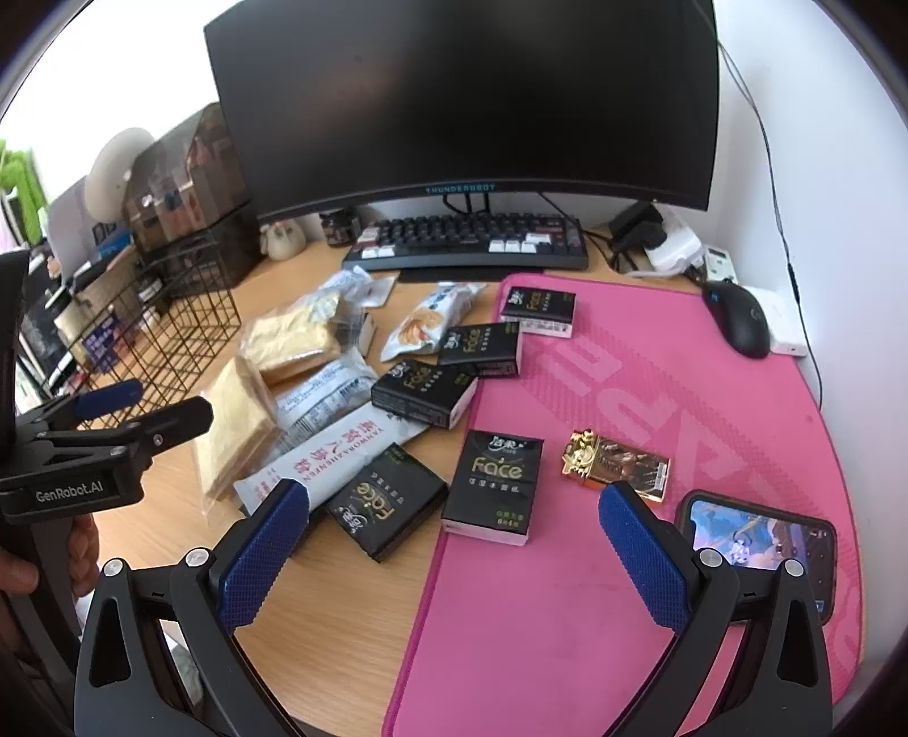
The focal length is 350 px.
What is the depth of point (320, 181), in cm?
33.8
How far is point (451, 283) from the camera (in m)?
0.351
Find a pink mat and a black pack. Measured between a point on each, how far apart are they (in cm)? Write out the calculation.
Pink mat: at (653, 397), depth ~ 23.8 cm
Black pack: at (495, 482), depth ~ 18.8 cm
Difference in the image plane ~ 13.8 cm
Depth difference = 23.8 - 18.8 = 5.0 cm
Straight-line distance = sqrt(difference in the image plane**2 + depth difference**2) = sqrt(13.8**2 + 5.0**2) = 14.7 cm
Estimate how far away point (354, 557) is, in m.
0.188
